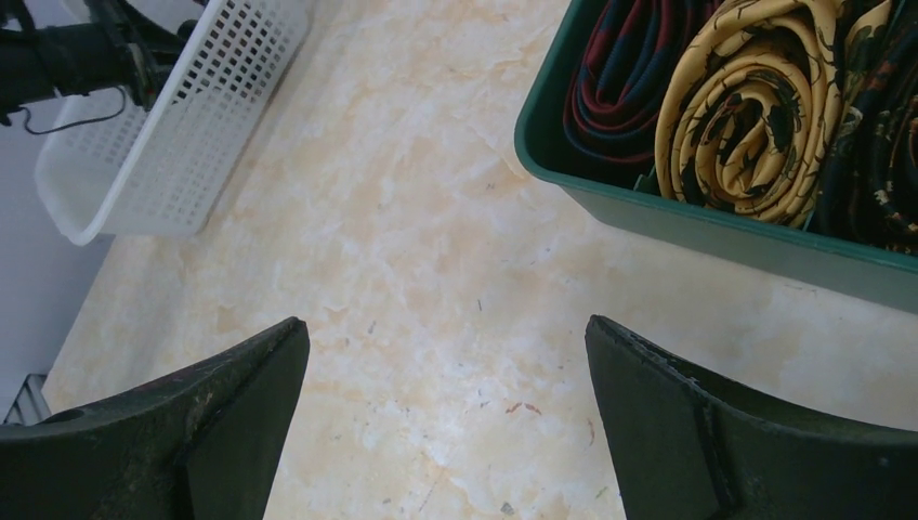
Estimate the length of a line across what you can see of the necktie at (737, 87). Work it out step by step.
Actual size ≈ 5.5 cm
Endpoints: (678, 65), (836, 125)
Size in pixels = √((836 − 678)² + (125 − 65)²) = 169 px
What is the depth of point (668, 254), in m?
0.250
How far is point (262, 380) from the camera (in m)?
0.112
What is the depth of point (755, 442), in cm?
6.7
